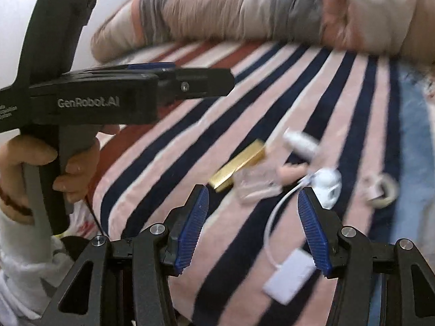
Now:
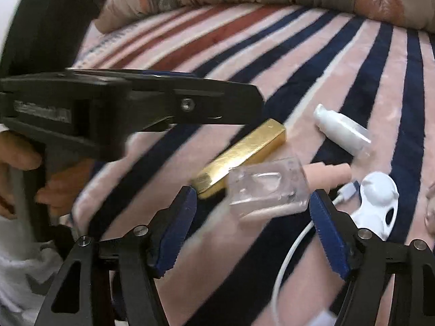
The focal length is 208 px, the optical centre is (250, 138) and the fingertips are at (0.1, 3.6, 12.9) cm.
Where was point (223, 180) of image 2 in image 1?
[229, 179]
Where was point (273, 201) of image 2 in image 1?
[261, 187]
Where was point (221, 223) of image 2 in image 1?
[229, 204]
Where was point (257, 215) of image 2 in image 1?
[252, 196]
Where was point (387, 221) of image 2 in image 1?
[331, 196]
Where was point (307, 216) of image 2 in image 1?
[282, 196]
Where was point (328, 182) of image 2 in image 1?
[293, 175]
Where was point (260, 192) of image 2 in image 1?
[253, 182]
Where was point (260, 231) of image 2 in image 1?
[254, 206]
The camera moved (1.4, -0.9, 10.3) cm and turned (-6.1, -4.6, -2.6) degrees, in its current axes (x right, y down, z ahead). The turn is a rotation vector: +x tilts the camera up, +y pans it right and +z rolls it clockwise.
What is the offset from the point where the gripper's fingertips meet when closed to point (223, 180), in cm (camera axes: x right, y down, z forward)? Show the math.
Same point in image 1: (229, 179)
Lens distortion: small
Corrected for the turn = (229, 179) rotated by (6.1, 4.6, 2.6) degrees = (245, 156)
Disparity in y = 156 − 180 = -24 px
Pixels from centre = 156 − 138 = 18 px
Depth = (focal length × move down − pixels from centre × move ahead) / disparity = (208 × (-0.9) − 18 × 10.3) / (-24) = (-187.2 − 185.4) / (-24) = -372.6 / (-24) = 15.5 cm
Right of the camera ≈ -2.1 cm
Down from the camera ≈ 3.3 cm
From the fingertips = (right, down, depth) − fingertips = (-2.1, 3.3, 15.5) − (0.1, 3.6, 12.9) = (-2.2, -0.3, 2.6) cm
Between the fingers? no
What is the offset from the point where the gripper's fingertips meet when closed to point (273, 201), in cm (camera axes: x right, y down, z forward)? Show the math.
Same point in image 1: (261, 187)
Lens distortion: small
Corrected for the turn = (261, 187) rotated by (6.1, 4.6, 2.6) degrees = (276, 165)
Disparity in y = 165 − 201 = -36 px
Pixels from centre = 165 − 138 = 27 px
Depth = (focal length × move down − pixels from centre × move ahead) / disparity = (208 × (-0.9) − 27 × 10.3) / (-36) = (-187.2 − 278.1) / (-36) = -465.3 / (-36) = 12.9 cm
Right of the camera ≈ 1.5 cm
Down from the camera ≈ 4.1 cm
From the fingertips = (right, down, depth) − fingertips = (1.5, 4.1, 12.9) − (0.1, 3.6, 12.9) = (1.4, 0.5, 0.0) cm
Between the fingers? yes
